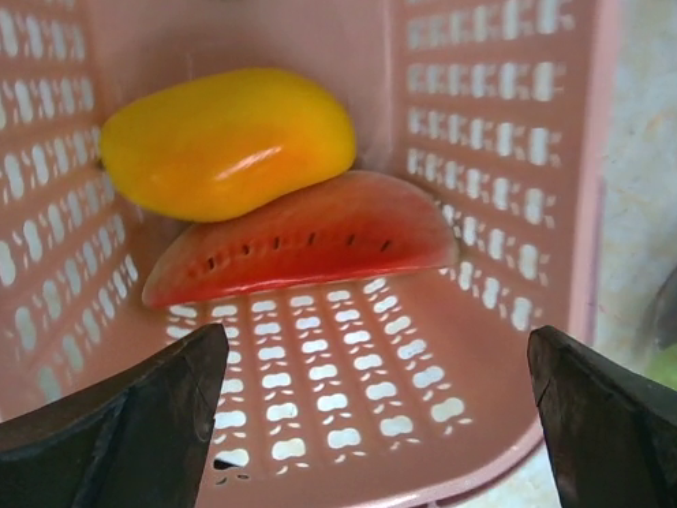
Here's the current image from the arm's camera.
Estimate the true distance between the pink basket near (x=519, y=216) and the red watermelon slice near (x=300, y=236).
10.4 cm

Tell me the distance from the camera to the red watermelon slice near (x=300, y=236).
26.1 cm

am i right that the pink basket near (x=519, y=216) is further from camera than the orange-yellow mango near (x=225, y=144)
No

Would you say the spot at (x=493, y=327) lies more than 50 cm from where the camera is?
No

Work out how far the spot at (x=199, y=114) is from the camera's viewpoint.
25.1 cm

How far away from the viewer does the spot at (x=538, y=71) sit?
18.5 cm

